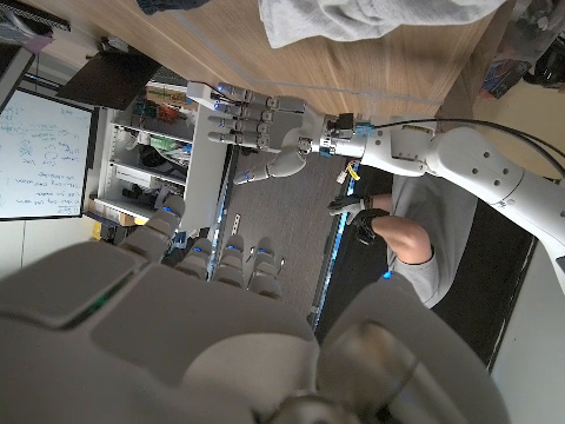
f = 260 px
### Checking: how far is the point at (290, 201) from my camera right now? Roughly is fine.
~7ft.

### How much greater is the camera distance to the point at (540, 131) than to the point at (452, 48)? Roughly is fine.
~4ft.

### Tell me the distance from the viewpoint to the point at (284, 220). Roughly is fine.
~7ft.

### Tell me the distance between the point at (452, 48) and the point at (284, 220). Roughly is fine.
~6ft.

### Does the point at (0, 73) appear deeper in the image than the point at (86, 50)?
No.

